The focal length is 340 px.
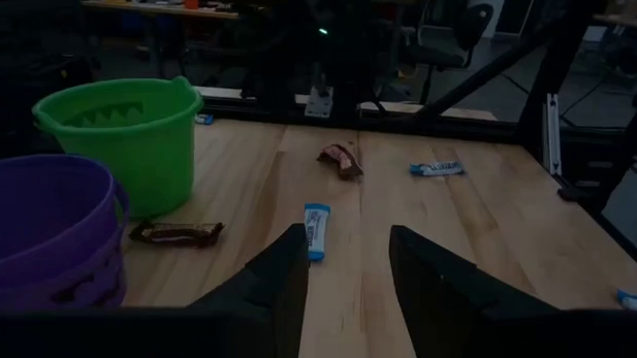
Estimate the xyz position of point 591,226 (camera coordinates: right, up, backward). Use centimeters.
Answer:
(37.8, -6.6, -45.1)

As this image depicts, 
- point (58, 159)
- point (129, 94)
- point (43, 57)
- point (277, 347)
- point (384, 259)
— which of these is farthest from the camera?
point (43, 57)

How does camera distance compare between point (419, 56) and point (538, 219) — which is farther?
point (419, 56)

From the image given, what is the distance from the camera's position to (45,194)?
0.31 metres

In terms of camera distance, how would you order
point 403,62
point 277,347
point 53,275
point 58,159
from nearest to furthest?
point 277,347 → point 53,275 → point 58,159 → point 403,62

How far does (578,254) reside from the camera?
1.323ft

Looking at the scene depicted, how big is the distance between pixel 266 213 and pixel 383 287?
0.582ft

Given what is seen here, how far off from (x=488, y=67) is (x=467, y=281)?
2.123 ft

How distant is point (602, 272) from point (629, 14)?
18.387 feet

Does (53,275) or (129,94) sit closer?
(53,275)

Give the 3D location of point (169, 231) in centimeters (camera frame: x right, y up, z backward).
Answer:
(-16.7, -5.9, -37.5)

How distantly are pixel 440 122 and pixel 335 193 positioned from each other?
0.34m

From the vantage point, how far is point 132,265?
350mm

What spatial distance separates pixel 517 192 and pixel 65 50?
4.05 m

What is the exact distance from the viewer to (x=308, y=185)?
498mm

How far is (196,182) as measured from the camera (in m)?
0.49

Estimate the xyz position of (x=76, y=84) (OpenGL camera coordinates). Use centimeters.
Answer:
(-153.2, 60.2, -213.1)

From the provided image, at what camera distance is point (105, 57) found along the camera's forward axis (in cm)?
389.8

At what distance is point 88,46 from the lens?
3.50 m

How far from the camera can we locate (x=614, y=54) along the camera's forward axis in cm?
440.9

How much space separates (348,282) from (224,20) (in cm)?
264.5

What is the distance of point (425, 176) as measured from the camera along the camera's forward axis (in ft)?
1.76

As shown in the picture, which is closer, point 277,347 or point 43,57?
point 277,347
